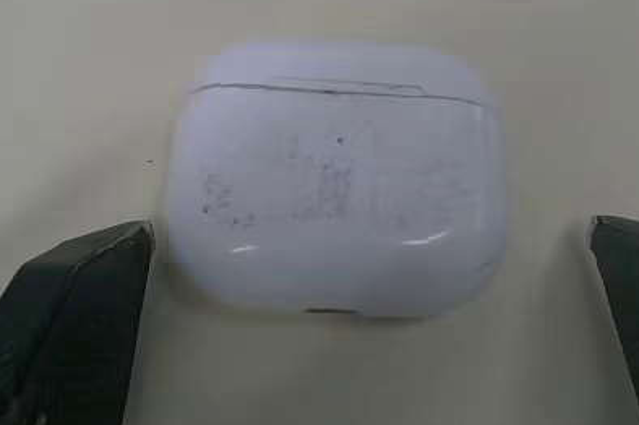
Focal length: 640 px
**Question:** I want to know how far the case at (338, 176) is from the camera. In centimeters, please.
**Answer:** roughly 8.9 centimeters

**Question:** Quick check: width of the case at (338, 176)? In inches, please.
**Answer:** roughly 1.9 inches

